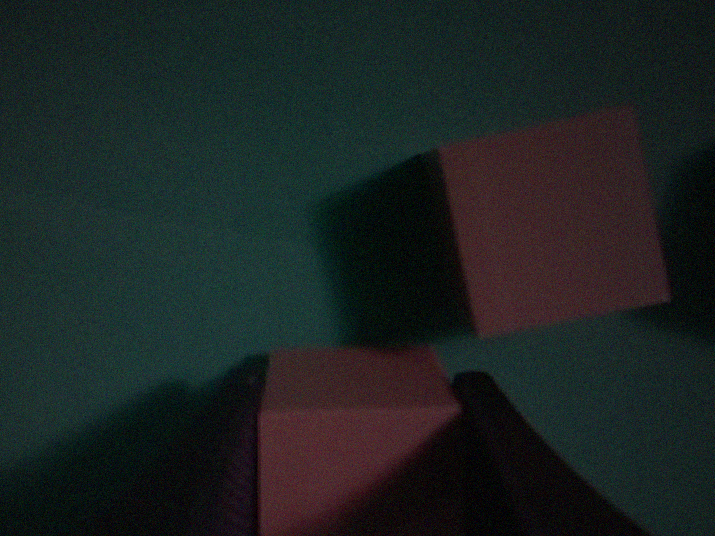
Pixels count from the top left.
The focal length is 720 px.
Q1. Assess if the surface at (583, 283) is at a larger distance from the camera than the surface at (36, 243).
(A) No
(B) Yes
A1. A

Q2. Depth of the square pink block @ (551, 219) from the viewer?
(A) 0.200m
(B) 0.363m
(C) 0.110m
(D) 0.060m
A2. C

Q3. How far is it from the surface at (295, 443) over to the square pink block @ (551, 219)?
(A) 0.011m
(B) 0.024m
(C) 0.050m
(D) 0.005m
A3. C

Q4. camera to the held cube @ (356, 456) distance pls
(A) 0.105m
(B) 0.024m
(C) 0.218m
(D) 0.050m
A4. A

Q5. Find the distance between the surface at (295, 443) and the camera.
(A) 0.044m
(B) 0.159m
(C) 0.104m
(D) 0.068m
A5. C

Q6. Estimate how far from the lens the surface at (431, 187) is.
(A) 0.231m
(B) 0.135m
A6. B

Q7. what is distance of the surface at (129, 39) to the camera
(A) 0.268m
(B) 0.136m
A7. B

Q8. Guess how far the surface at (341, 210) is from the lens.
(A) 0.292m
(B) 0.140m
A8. B

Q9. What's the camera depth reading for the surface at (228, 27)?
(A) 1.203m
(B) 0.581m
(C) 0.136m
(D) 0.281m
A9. C

